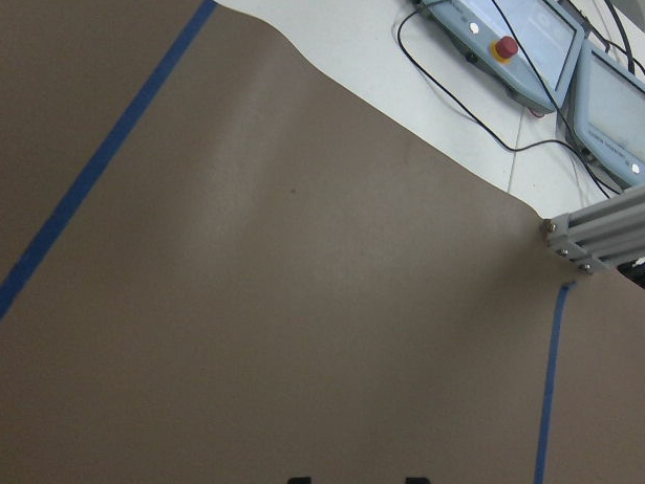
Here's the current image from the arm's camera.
Estimate depth: pixel (435, 396). (in centimetres) A rough figure will do.
~36 cm
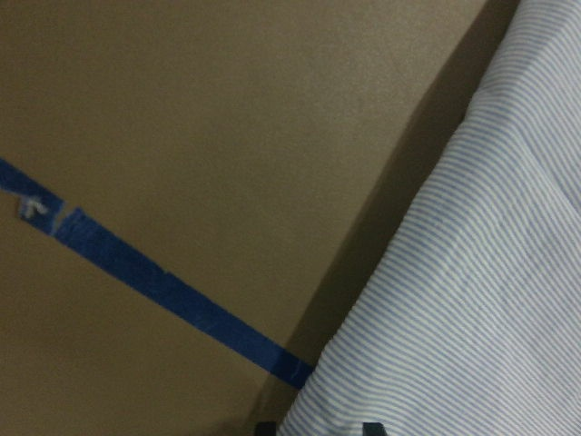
Estimate depth: pixel (268, 144). (in centimetres) A rough figure will do.
~14 cm
